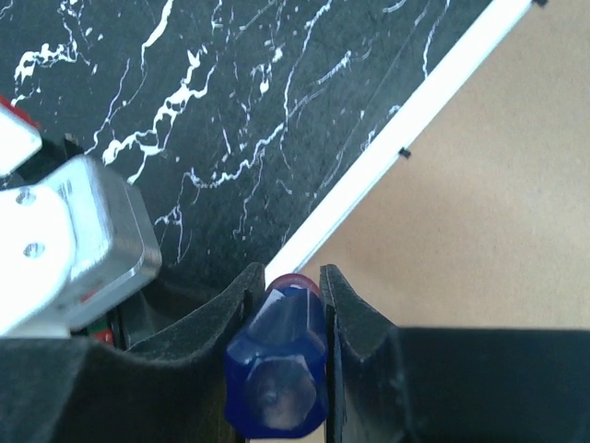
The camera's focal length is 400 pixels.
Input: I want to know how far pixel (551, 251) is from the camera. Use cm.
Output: Looks like 21.4 cm.
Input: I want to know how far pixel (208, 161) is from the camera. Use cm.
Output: Looks like 28.5 cm.
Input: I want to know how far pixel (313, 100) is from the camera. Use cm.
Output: Looks like 25.8 cm.
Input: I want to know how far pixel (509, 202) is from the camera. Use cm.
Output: Looks like 21.9 cm.
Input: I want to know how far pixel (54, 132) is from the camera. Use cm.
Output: Looks like 32.5 cm.
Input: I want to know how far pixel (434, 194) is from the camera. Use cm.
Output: Looks like 23.1 cm.
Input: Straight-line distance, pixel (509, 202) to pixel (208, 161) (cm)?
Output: I'd say 19.5 cm.
